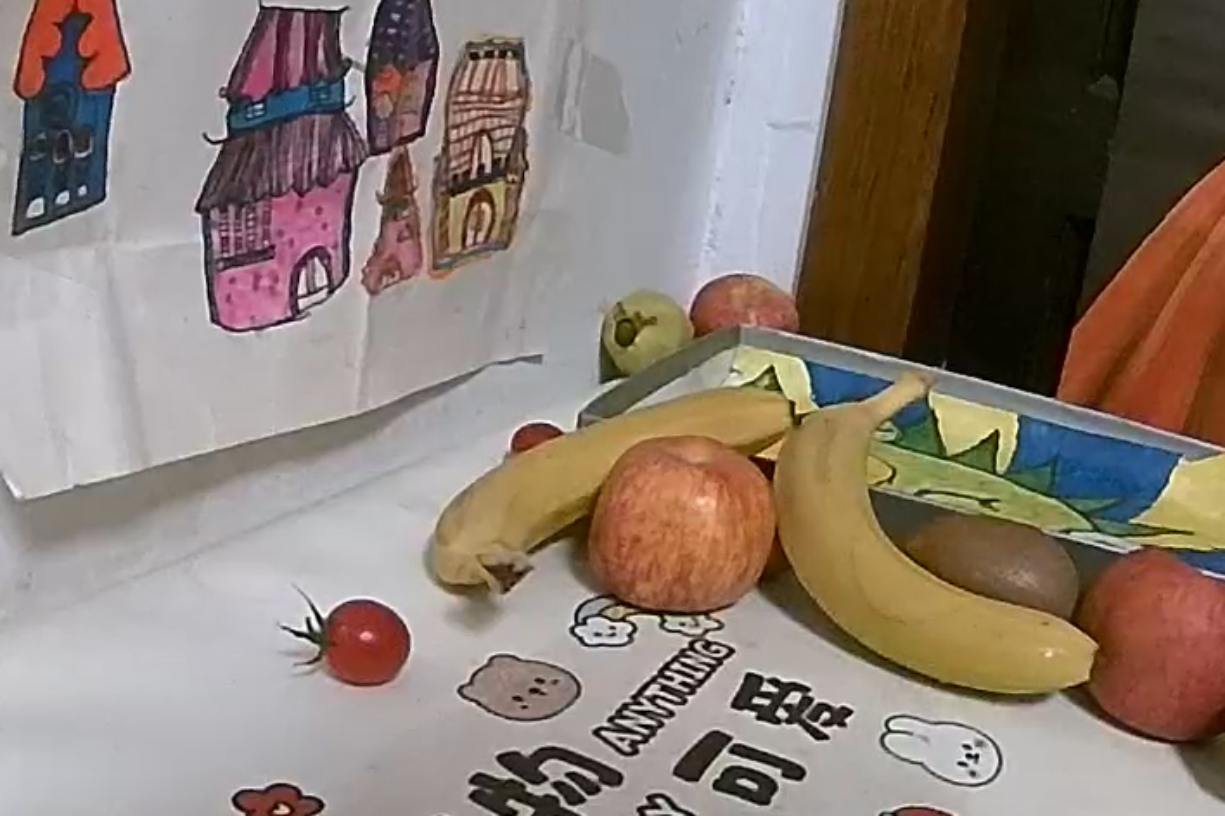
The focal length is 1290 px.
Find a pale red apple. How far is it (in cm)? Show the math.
Position in the image: (682, 526)
Endpoints: (587, 524), (774, 524)
Apparent size = 774 - 587 = 187 px
Physical size ≈ 6.5 cm
Depth = focal length * physical size / apparent size = 1290 * 6.5 / 187 = 44.8 cm
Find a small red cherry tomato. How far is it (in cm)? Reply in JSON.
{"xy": [364, 638], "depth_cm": 37.0}
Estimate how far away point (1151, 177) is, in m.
0.902
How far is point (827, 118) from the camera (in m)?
0.784
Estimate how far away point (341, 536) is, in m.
0.472
